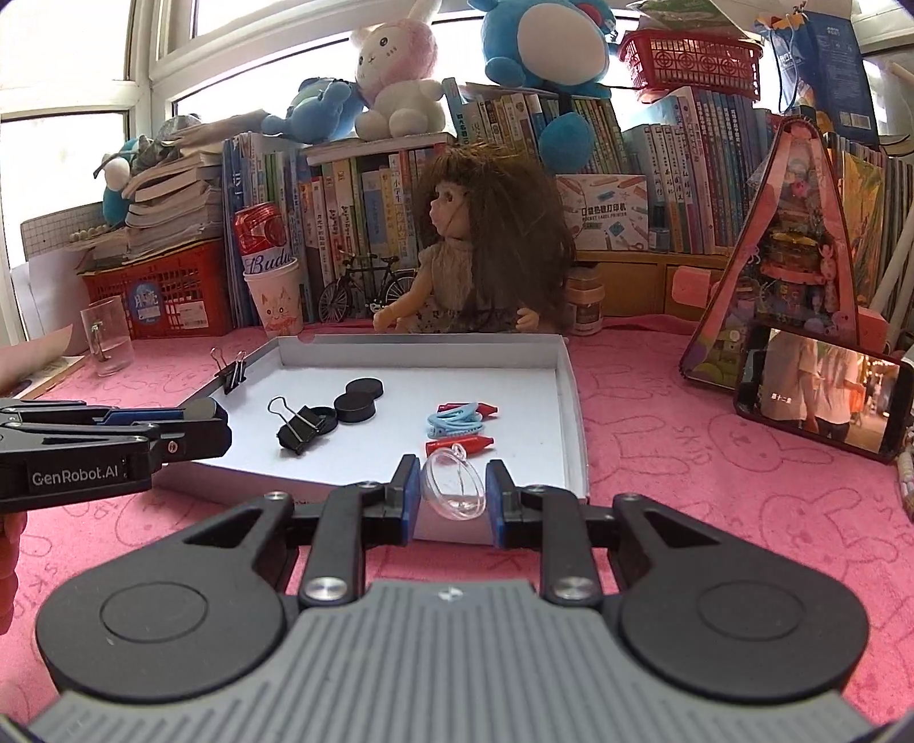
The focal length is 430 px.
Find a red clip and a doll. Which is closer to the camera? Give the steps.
Red clip: pixel (480, 442), depth ~ 28.4 cm
Doll: pixel (496, 262), depth ~ 41.6 cm
Compare the depths: 28.4 < 41.6
Closer to the camera: red clip
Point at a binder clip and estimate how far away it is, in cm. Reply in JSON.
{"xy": [303, 427], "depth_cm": 30.4}
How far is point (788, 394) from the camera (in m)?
0.261
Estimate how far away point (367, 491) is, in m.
0.094
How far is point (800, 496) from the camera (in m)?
0.195
